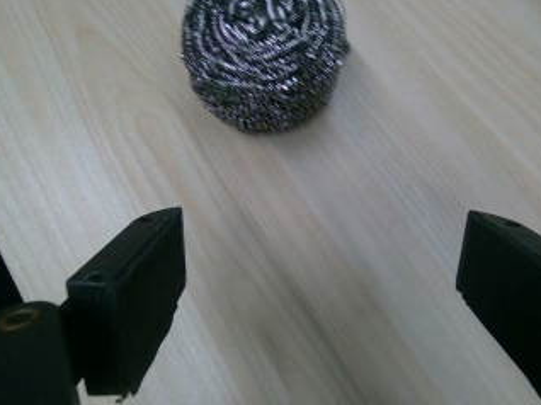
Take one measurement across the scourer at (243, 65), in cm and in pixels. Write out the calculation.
Real span: about 5.4 cm
Opposite edges: (186, 65), (341, 65)
Apparent span = 341 - 186 = 155 px
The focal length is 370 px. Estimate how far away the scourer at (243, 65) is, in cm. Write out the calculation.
Depth = focal length * real span / apparent span = 370 * 5.4 / 155 = 12.9 cm
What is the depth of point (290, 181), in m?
0.149
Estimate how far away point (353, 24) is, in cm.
16.6
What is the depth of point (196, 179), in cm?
14.9
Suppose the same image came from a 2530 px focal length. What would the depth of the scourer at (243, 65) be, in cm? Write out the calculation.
Depth = focal length * real span / apparent span = 2530 * 5.4 / 155 = 88.1 cm
